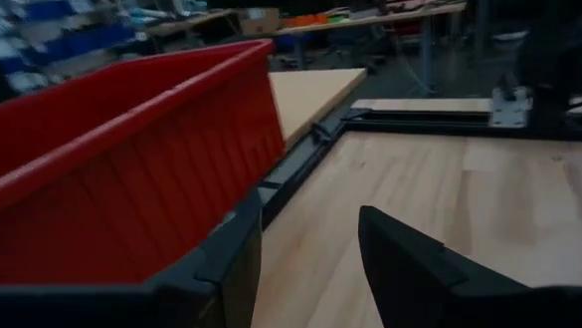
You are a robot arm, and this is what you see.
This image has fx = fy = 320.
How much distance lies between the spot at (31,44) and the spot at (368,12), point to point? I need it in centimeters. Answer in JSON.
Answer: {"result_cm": 446.1}
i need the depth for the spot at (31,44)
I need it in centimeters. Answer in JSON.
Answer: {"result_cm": 426.7}
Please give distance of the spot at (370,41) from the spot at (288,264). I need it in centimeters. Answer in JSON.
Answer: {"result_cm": 367.8}
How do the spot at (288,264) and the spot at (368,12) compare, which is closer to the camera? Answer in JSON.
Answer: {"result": "spot at (288,264)"}
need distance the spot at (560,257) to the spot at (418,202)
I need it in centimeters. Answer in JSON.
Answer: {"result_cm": 17.3}
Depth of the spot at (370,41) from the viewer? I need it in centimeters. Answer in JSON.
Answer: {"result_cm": 365.4}
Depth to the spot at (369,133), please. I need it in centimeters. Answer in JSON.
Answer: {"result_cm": 70.3}
